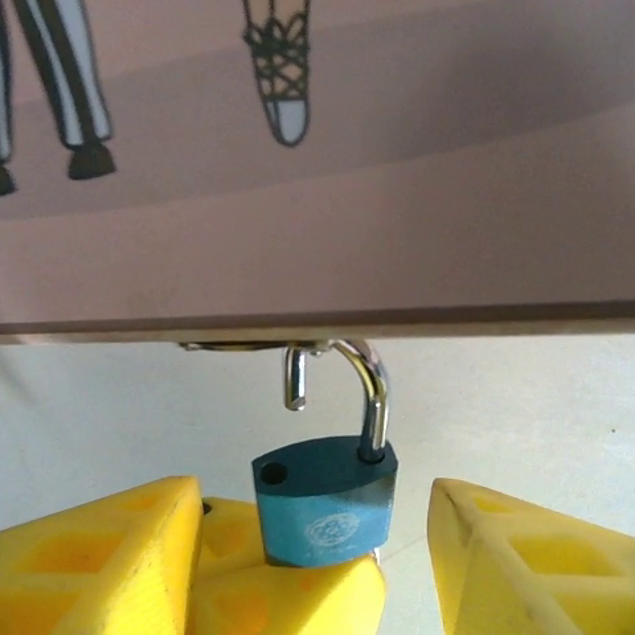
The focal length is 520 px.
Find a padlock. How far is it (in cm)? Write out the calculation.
Position in the image: (324, 490)
Opposite edges: (253, 463), (389, 445)
Apparent size = √((389 - 253)² + (463 - 445)²) = 137 px
Physical size ≈ 2.5 cm
Distance = focal length · physical size / apparent size = 520 · 2.5 / 137 = 9.5 cm
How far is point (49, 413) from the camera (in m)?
0.193
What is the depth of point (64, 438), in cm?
19.4
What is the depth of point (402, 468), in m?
0.147
